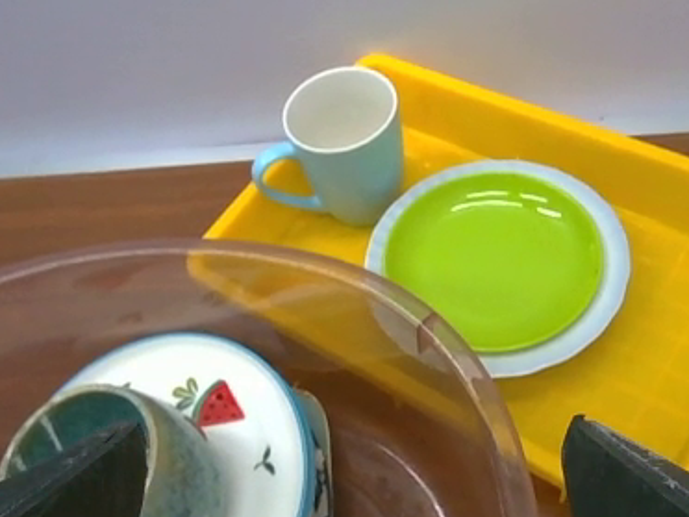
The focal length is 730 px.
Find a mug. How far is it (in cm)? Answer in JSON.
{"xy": [341, 125], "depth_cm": 53.3}
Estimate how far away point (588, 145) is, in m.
0.516
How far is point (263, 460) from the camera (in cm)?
42.8
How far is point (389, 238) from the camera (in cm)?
53.0
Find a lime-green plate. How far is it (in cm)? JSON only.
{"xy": [495, 245], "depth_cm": 52.0}
